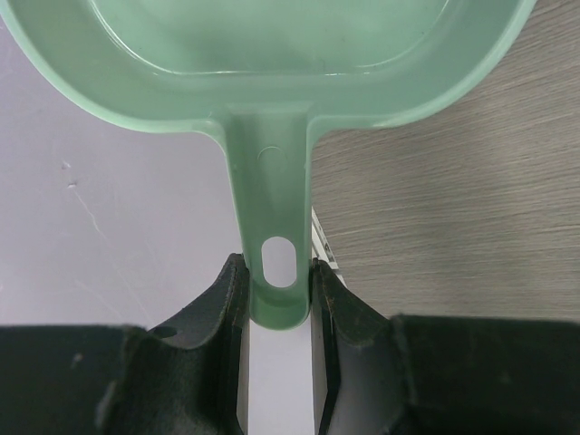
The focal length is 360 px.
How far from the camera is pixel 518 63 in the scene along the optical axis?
0.748 feet

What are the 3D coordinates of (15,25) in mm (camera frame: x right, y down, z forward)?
(-70, -49, 90)

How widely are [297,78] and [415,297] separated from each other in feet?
0.978

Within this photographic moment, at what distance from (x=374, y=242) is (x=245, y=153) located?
0.270 metres

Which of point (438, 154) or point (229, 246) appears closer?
point (438, 154)

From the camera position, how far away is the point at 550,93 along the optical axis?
0.226 metres

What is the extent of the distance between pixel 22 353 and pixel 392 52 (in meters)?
0.126

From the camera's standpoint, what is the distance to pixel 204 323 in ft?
0.259

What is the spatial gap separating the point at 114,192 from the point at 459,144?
28.1 centimetres

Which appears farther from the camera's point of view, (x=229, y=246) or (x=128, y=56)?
(x=229, y=246)

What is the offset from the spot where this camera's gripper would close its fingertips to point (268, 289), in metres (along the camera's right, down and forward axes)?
(-0.005, 0.009, -0.012)

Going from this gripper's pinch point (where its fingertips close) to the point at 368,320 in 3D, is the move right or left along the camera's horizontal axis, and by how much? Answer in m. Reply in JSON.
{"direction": "right", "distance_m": 0.021}

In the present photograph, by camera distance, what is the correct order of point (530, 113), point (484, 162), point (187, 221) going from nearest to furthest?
point (530, 113)
point (484, 162)
point (187, 221)

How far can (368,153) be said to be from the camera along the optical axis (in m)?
0.315

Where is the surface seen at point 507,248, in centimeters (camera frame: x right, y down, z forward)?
(17.7, 2.4, 28.9)

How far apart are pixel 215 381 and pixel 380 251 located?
31.4cm

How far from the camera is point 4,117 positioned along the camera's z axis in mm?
245

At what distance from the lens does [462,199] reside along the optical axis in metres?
0.290

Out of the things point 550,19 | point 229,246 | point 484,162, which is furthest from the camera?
point 229,246

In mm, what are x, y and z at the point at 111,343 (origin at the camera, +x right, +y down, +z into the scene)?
(-17, 12, 33)

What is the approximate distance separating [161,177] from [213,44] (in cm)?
22.8

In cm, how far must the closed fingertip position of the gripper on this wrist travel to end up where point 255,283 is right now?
1.9

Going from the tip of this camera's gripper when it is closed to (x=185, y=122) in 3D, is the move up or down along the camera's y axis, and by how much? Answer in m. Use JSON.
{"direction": "up", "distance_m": 0.046}

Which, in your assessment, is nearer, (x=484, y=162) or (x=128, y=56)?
(x=128, y=56)

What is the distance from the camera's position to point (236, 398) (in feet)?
0.289

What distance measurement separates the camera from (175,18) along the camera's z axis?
123 mm

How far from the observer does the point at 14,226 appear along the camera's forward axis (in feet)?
0.797
